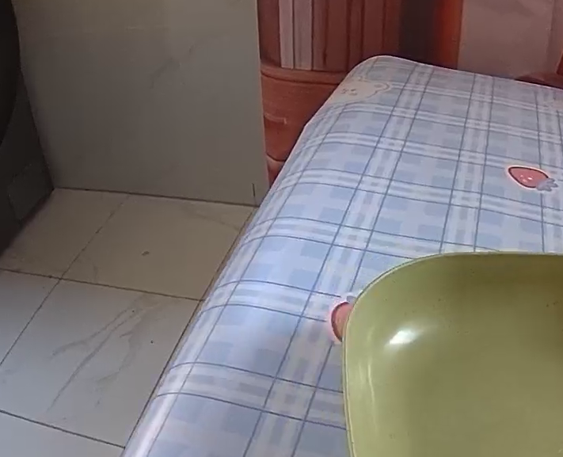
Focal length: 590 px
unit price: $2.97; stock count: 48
Range to the spot at pixel x=19, y=109? (Unit: m)
1.180 m
If I'm looking through this camera, how far away is the spot at pixel x=497, y=55? (Unit: m)
0.546 m
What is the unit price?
It is $2.97.
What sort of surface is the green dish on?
It is on a table with a blue and white checked covering.
For this photo, is the worktop located at x=550, y=161 or the spot at pixel x=44, y=149 closer to the camera?
The worktop located at x=550, y=161
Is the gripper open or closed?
No gripper can be seen in the photo, so I can't tell.
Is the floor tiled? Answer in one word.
Yes
For the log: distance between the spot at pixel x=546, y=228 and the spot at pixel x=102, y=85? (Unit: m)
1.055 m
